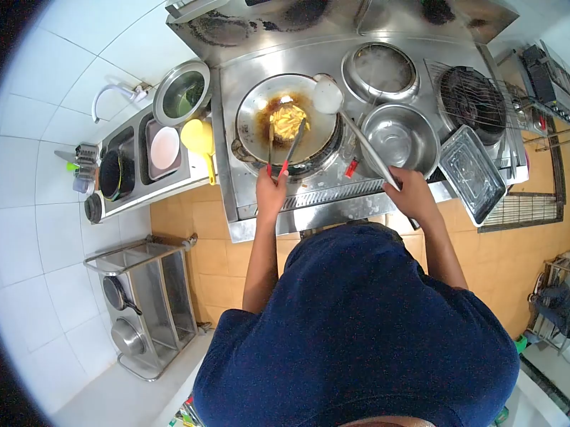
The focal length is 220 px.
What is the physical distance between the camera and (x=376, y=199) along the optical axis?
68.4cm

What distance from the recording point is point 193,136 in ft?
2.470

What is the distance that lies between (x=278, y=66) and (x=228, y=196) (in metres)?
1.080

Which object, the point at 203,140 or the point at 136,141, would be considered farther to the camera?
the point at 136,141

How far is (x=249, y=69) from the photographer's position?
765 millimetres

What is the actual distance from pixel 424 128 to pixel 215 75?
845mm

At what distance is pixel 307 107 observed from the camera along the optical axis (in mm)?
705

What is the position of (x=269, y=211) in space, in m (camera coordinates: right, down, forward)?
(-0.038, -0.006, 0.534)

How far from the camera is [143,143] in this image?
96.1 centimetres

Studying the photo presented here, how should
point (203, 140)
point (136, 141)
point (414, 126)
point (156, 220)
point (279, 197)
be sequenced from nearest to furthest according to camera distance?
point (279, 197) < point (414, 126) < point (203, 140) < point (136, 141) < point (156, 220)

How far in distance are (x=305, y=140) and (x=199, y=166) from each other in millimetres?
456

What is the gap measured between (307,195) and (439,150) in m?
0.495

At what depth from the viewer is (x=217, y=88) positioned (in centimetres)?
75.2

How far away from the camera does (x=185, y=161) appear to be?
2.896 feet

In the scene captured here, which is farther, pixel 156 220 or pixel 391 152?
pixel 156 220

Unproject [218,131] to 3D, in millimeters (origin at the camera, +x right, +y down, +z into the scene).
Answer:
(-257, -307, 762)

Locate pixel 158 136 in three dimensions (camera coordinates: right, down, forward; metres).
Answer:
(-0.678, -0.397, 0.965)

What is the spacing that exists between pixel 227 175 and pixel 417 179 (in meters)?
0.633

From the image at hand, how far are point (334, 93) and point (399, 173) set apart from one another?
344 mm

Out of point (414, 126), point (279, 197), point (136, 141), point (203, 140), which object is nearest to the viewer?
point (279, 197)

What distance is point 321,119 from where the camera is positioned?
2.199ft

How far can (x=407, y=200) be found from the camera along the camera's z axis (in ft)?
1.209
